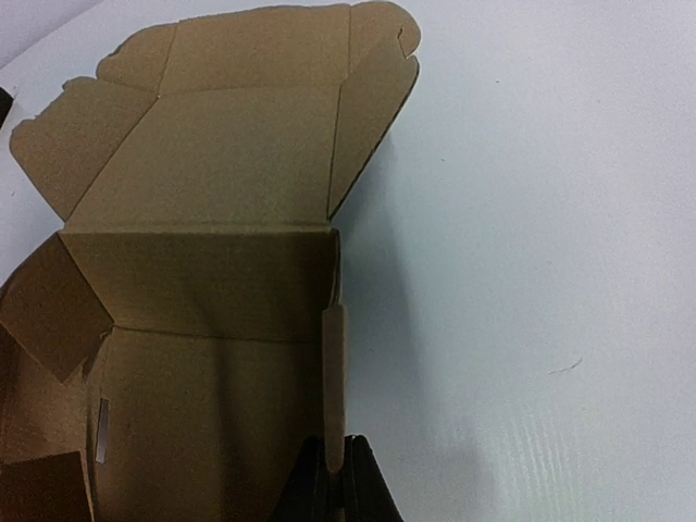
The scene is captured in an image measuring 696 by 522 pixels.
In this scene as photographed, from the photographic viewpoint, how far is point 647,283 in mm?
136

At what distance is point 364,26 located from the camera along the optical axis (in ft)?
0.516

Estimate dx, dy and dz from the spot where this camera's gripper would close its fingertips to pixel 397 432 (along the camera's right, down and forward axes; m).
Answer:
(0.023, 0.015, 0.042)

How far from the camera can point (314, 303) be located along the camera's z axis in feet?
0.427

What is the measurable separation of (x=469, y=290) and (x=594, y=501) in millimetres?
110

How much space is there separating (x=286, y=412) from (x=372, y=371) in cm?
3.8

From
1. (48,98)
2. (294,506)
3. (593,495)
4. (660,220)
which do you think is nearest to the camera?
(294,506)

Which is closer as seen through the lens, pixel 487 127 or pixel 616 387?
pixel 616 387

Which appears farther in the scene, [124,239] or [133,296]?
[133,296]

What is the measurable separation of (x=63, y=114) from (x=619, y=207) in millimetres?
272

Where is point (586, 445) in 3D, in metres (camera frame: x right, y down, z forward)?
(0.101, 0.075, 0.118)

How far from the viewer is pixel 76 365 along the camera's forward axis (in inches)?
5.41

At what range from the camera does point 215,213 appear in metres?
0.114

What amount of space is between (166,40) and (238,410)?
0.195 meters

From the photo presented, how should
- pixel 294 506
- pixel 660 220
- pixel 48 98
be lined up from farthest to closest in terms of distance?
pixel 48 98
pixel 660 220
pixel 294 506

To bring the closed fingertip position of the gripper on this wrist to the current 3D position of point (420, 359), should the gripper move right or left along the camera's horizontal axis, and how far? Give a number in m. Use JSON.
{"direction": "right", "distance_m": 0.033}

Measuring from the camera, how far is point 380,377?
0.475ft

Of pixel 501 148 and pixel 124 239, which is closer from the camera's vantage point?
pixel 124 239

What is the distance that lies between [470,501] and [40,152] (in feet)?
0.734

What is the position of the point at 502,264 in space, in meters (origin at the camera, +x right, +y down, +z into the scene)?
(0.071, 0.001, 0.153)

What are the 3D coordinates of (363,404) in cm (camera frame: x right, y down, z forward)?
(0.9, 5.7, 14.2)

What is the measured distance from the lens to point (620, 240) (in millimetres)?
146

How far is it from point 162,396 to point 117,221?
7.7 cm

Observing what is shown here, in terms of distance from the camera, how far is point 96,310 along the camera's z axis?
14.0cm

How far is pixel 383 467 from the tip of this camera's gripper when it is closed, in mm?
50

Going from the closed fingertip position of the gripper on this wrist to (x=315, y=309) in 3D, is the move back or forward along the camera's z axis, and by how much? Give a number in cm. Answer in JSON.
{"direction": "forward", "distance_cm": 3.9}

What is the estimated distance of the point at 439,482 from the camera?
0.409 feet
